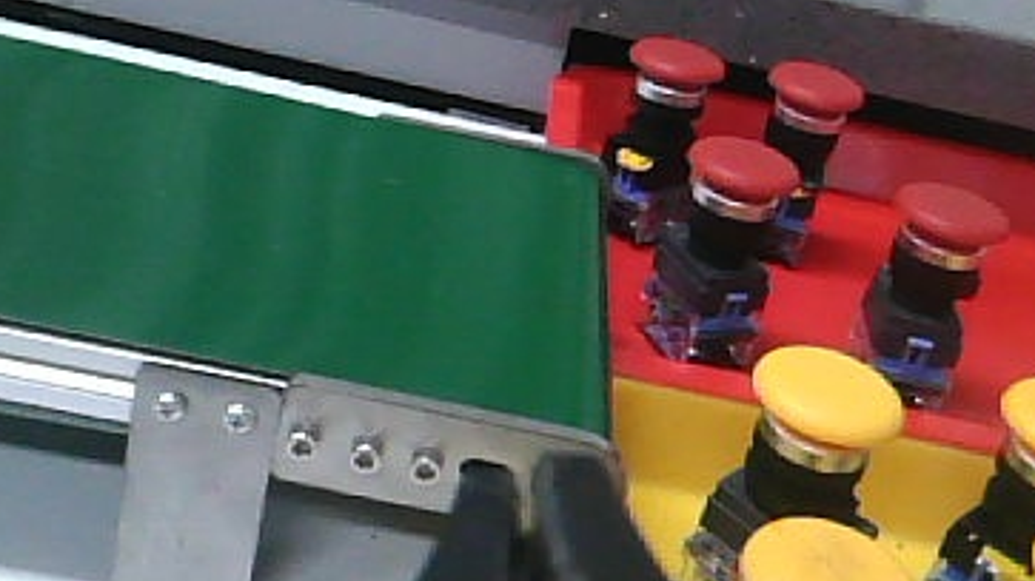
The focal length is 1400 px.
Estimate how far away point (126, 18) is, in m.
0.638
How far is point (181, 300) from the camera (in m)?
0.336
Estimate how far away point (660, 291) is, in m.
0.491
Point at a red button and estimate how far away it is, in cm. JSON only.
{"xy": [945, 215], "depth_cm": 46.0}
